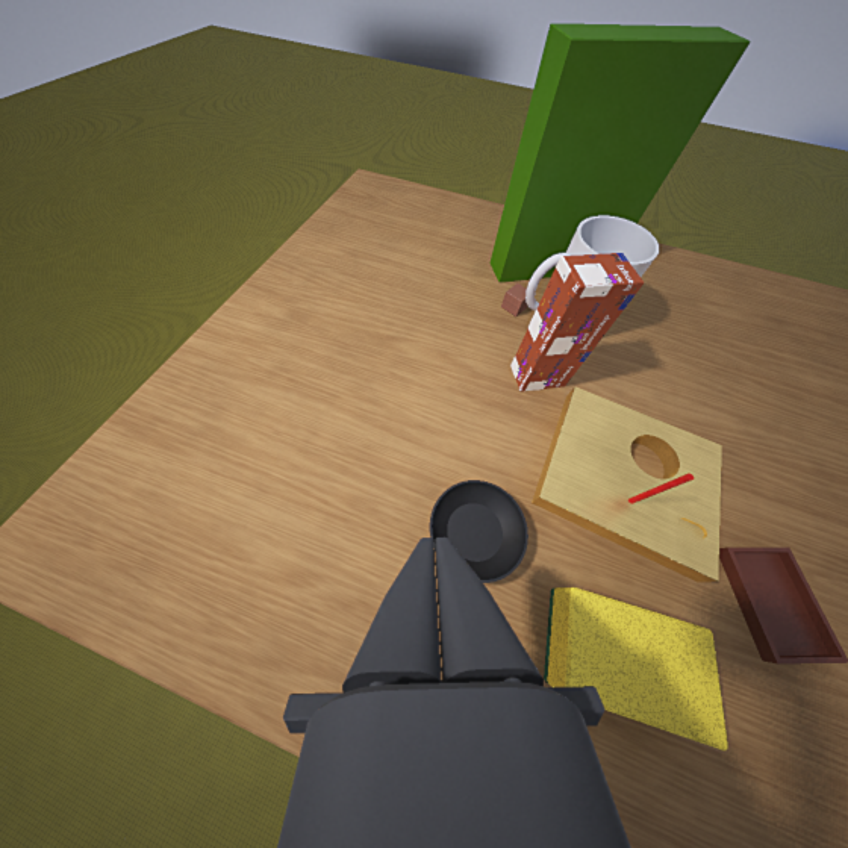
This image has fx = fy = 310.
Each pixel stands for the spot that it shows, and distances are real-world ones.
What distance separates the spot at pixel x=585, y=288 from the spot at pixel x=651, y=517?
About 8 inches

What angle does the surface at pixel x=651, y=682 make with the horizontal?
About 0°

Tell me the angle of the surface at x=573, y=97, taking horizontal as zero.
About 90°

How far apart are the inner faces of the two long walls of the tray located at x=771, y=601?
About 2 inches

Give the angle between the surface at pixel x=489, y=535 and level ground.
About 0°

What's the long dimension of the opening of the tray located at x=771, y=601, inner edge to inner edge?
About 3 inches

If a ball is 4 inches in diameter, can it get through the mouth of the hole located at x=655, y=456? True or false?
False

